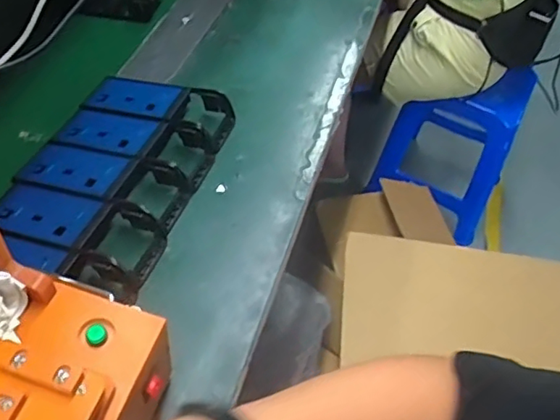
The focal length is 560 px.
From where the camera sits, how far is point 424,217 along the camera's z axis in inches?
56.04

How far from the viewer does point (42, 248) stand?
625 millimetres

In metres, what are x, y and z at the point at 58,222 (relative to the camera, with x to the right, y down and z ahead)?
(-0.263, 0.015, 0.662)

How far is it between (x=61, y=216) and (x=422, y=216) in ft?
3.21

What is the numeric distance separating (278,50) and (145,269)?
51.4 cm

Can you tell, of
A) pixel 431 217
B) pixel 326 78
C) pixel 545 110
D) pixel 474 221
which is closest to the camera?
pixel 326 78

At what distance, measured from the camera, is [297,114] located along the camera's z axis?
90.4cm

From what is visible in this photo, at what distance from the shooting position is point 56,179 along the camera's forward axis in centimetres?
71.1

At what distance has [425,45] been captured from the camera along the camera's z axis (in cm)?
145.6

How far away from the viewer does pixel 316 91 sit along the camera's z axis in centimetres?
93.3

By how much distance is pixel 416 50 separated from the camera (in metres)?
1.48

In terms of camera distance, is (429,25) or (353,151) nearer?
(429,25)

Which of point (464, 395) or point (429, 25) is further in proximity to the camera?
point (429, 25)

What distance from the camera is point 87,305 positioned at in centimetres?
48.5

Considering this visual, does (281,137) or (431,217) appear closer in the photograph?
(281,137)

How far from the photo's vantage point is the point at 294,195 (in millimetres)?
767

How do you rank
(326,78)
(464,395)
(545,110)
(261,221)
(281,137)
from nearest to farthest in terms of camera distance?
(464,395) < (261,221) < (281,137) < (326,78) < (545,110)

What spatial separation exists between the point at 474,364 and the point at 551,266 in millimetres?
723

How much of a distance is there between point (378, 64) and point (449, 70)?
18.6 cm

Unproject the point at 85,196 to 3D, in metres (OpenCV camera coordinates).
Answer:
(-0.236, -0.016, 0.676)

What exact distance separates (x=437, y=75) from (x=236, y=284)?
1.05 meters

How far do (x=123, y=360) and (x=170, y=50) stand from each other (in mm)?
661

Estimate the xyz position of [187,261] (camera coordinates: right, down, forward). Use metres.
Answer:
(-0.111, 0.062, 0.673)
